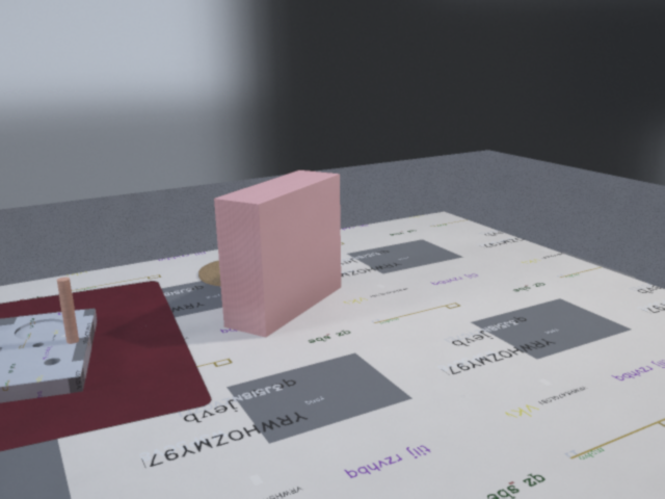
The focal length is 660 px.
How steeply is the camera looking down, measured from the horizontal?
About 18°.
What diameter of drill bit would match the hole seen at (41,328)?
About 5.0 centimeters.
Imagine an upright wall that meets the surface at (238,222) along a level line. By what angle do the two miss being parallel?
About 0°.
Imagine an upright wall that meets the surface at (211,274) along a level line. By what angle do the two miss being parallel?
About 90°.
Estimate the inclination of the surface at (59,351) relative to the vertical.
About 90°.
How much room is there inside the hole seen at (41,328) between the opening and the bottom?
About 0.3 centimeters.
